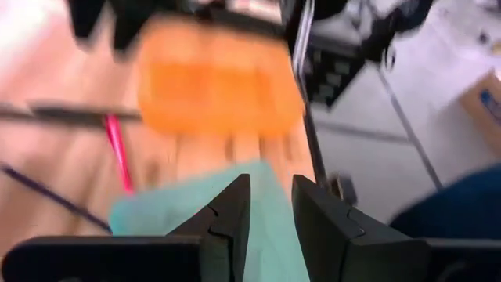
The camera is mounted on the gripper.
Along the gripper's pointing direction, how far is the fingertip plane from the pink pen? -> Around 25.7 cm to go.
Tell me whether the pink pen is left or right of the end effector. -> I'd say left.
